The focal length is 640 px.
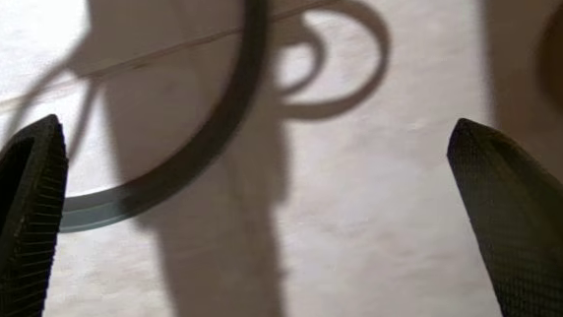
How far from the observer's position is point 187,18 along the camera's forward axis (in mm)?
367

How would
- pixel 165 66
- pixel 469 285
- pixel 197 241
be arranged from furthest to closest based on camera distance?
1. pixel 469 285
2. pixel 197 241
3. pixel 165 66

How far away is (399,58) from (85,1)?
0.644 feet

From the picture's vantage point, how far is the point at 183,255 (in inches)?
17.18

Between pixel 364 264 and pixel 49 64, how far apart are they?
0.265 meters

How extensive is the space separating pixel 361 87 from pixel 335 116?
2.5 cm

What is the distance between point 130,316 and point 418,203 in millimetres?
222

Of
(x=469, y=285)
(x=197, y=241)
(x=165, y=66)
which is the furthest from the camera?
(x=469, y=285)

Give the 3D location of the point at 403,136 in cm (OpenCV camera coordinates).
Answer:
(8.0, -1.5, 43.8)

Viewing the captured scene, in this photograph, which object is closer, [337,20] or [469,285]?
[337,20]

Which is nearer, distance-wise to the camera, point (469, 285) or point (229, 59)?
point (229, 59)

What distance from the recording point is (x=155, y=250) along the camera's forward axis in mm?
429

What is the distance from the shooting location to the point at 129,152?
15.51 inches

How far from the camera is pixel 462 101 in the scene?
0.438m

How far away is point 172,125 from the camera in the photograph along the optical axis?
0.394 meters

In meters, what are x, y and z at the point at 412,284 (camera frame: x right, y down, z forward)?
(0.098, 0.096, 0.498)

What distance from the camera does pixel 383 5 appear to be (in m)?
0.394

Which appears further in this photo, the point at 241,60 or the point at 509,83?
the point at 509,83

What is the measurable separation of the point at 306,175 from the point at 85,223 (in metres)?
0.151

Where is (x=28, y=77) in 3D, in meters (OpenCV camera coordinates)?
(-0.149, -0.048, 0.359)

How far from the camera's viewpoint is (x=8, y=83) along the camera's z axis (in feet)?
1.172

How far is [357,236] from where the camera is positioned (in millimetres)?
466

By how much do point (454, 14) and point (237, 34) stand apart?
0.137 meters
